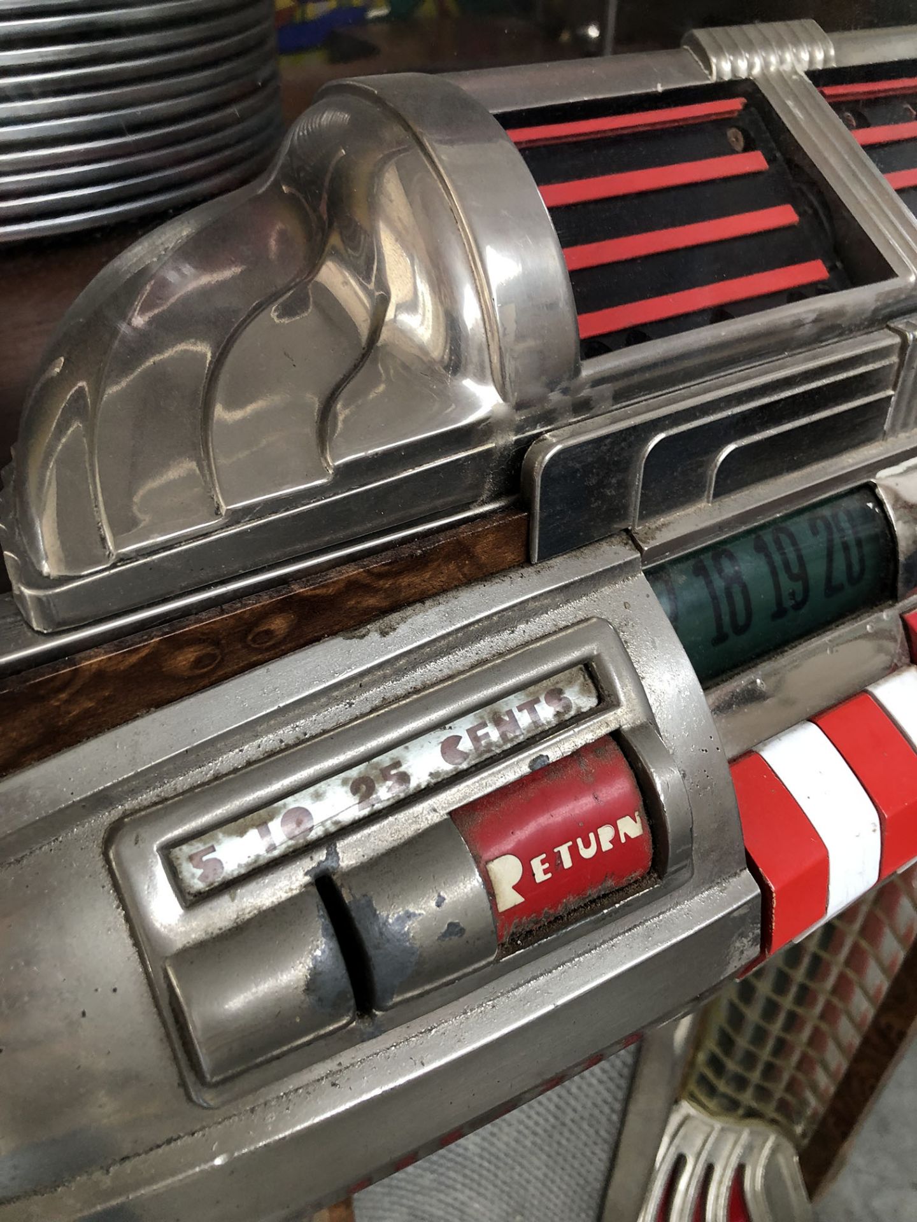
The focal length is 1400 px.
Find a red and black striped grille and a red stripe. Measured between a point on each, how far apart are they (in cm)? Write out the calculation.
Red and black striped grille: pixel (672, 215), depth ≈ 32.2 cm
Red stripe: pixel (701, 298), depth ≈ 31.3 cm
Difference in the image plane ≈ 2.2 cm
Depth difference = 32.2 - 31.3 = 0.9 cm
Total distance = √(difference in the image plane² + depth difference²) = √(2.2² + 0.9²) = 2.4 cm
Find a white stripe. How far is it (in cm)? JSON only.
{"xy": [829, 809], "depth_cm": 30.7}
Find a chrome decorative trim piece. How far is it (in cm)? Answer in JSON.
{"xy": [705, 442], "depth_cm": 30.6}
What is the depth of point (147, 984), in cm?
24.9
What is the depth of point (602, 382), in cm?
29.1
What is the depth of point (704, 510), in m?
0.315
